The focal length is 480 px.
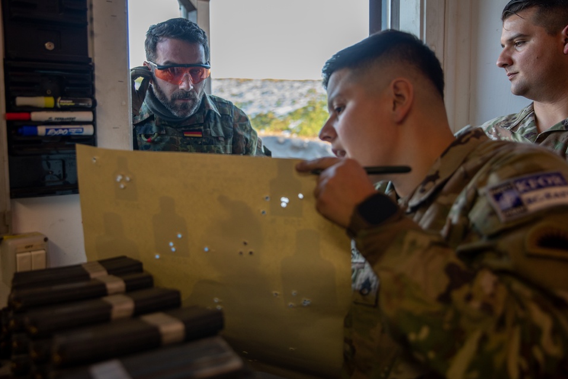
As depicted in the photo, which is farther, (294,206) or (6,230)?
(6,230)

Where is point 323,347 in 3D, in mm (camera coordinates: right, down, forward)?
(76, 310, 948)

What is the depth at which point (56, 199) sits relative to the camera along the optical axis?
1.22 meters

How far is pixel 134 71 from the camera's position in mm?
1813

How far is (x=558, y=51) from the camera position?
185 cm

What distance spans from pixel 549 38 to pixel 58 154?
179cm

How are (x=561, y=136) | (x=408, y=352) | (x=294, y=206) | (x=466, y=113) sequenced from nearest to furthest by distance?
1. (x=408, y=352)
2. (x=294, y=206)
3. (x=561, y=136)
4. (x=466, y=113)

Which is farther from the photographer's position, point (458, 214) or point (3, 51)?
point (3, 51)

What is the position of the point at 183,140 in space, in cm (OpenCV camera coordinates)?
(-42, -21, 205)

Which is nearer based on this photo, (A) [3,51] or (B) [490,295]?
(B) [490,295]

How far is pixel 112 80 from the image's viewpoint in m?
1.25

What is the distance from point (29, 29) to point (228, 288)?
0.76m

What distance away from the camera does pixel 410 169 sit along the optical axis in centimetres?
92

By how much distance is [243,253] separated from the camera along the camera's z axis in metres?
0.92

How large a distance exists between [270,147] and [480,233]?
2.31m

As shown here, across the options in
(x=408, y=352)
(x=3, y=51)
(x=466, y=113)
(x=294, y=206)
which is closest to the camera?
(x=408, y=352)

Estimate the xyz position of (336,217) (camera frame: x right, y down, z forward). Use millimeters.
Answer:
(85, 46, 792)

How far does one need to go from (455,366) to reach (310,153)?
2464 millimetres

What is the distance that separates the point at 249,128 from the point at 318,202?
4.80 feet

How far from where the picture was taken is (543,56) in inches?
73.4

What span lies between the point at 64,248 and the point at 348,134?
0.78 m

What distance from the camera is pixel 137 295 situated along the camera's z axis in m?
0.71

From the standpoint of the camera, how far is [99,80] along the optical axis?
1230mm
